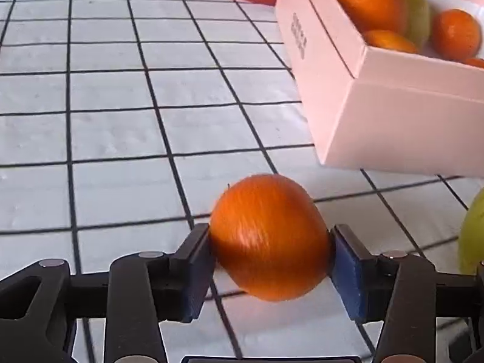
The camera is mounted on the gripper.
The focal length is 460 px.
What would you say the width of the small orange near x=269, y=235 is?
3.3 cm.
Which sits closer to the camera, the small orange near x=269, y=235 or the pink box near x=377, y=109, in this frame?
The small orange.
